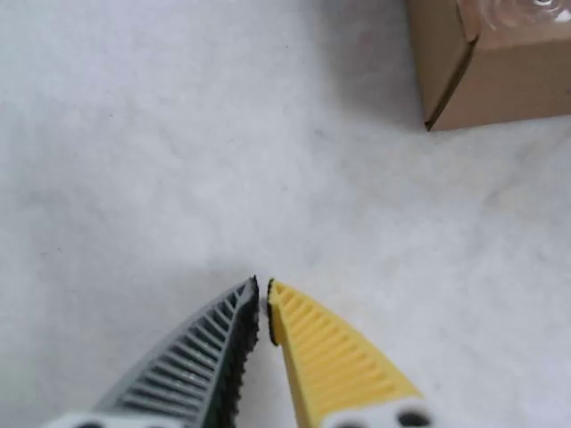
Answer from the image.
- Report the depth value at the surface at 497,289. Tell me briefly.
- About 14.2 cm.
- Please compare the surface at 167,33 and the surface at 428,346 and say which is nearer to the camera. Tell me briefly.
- The surface at 428,346, by the look of it.
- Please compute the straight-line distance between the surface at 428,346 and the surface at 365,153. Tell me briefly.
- My estimate is 7.4 cm.
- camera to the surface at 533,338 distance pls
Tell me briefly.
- The depth is 13.8 cm.
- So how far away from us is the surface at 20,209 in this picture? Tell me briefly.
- I'd estimate 17.7 cm.
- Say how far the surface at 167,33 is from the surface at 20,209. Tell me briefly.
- Straight line: 10.0 cm.
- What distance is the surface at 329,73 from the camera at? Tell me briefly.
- It's about 16.5 cm away.
